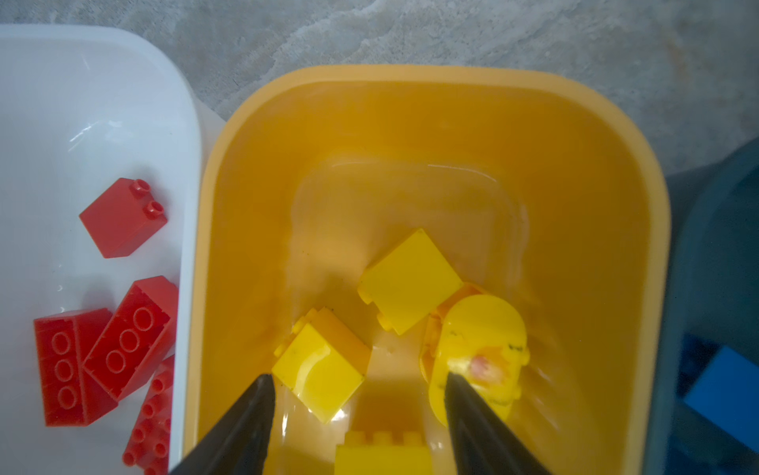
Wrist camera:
Distance from the square yellow brick at pixel (x=320, y=370) to the yellow-orange tub at pixel (x=640, y=246)?
Options: 0.059 metres | 0.205 metres | 0.135 metres | 0.089 metres

0.135 metres

Give me the depth of the square yellow brick.
Options: 0.133 metres | 0.243 metres | 0.445 metres

0.133 metres

Tell me how wide the square yellow brick is.
Options: 0.018 metres | 0.009 metres | 0.039 metres

0.039 metres

